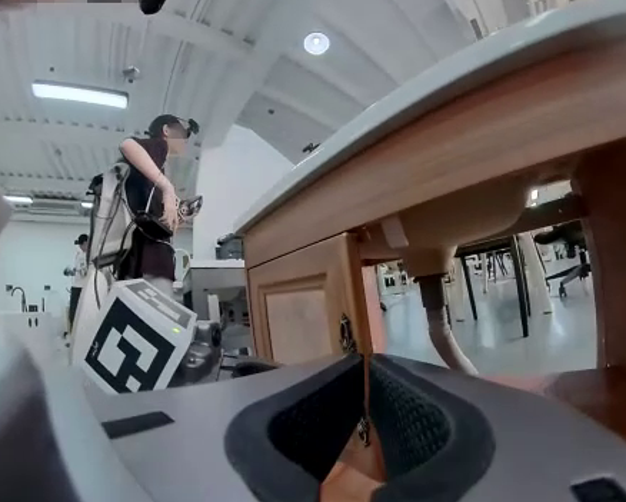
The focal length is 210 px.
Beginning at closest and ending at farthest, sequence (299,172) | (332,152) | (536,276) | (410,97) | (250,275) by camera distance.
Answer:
(410,97) < (332,152) < (299,172) < (250,275) < (536,276)

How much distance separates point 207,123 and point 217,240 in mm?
1622

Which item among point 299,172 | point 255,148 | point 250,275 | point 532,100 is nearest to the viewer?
point 532,100

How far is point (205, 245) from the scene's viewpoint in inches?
107.54

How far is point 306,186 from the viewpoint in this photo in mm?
265

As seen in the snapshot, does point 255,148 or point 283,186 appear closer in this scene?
point 283,186

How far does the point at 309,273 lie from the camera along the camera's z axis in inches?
10.51

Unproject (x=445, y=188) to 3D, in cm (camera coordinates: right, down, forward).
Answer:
(9.5, -4.7, 13.5)

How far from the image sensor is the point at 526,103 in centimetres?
8.0

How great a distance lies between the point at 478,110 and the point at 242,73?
2556 millimetres

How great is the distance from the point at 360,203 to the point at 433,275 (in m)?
0.172

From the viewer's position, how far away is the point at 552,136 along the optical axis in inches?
2.81

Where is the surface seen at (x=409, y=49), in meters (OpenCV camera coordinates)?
(2.110, -5.159, 3.880)

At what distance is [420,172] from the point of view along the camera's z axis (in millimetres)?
149

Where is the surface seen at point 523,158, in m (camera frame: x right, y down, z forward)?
(0.129, -0.061, 0.089)

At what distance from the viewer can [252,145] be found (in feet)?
14.076

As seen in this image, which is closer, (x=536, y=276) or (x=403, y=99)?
(x=403, y=99)

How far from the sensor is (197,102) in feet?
7.803

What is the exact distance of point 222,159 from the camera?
10.142ft

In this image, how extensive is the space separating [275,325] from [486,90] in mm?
394

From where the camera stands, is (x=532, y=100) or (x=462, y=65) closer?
(x=532, y=100)

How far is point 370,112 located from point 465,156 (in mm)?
93

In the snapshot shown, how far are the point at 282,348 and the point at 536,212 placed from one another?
51.5 centimetres
